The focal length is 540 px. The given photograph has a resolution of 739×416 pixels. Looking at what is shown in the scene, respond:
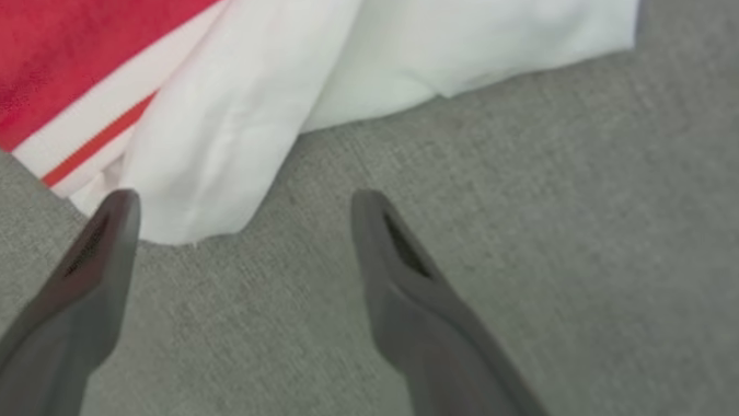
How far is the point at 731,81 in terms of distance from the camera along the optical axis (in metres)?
0.157

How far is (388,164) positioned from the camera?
0.148 metres

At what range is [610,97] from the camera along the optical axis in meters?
0.153

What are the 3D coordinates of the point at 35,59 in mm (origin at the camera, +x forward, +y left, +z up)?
(131, 93, 42)

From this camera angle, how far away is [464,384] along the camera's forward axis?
7.5cm

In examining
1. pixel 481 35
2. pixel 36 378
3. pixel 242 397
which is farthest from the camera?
pixel 242 397

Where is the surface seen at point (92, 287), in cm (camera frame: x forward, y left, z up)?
(7.7, 4.3, -1.3)

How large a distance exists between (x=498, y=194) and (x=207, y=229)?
7.9cm

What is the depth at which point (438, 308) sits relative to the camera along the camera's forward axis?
0.277 ft

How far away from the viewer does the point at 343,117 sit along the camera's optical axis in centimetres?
14.6

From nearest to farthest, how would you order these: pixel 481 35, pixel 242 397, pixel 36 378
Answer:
pixel 36 378 < pixel 481 35 < pixel 242 397

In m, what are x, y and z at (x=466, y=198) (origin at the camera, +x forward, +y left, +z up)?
(0.153, -0.025, 0.003)

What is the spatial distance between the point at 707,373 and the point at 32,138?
0.680 ft

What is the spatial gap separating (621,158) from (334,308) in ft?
0.281

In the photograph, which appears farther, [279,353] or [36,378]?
[279,353]

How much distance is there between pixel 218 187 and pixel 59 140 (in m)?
0.050

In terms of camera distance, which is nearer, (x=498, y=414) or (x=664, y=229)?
(x=498, y=414)

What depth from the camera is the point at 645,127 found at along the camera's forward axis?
0.513ft

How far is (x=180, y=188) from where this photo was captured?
0.448ft

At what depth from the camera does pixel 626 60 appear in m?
0.151

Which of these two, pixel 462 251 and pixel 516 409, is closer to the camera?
pixel 516 409

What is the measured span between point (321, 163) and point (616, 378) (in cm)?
10.5
